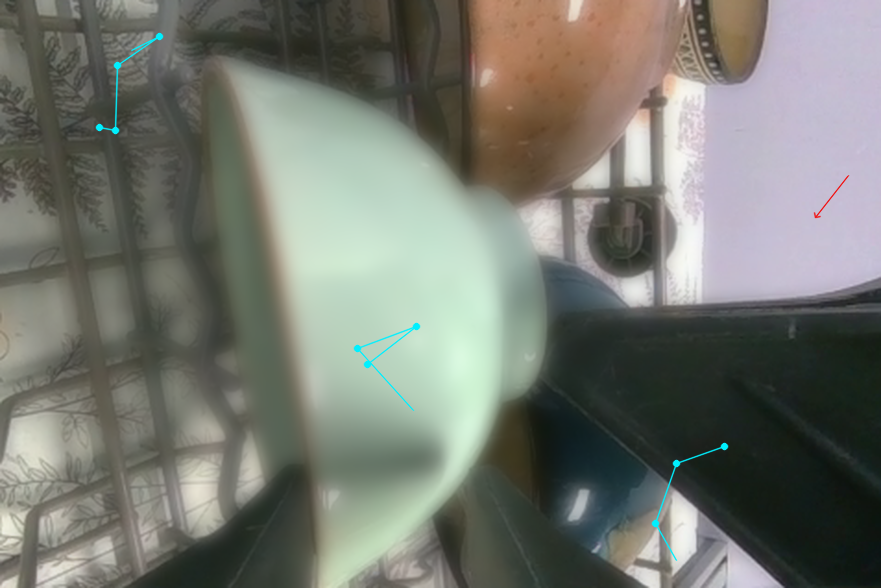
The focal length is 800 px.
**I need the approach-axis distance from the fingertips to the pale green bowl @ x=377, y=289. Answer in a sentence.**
It's 1.4 cm.

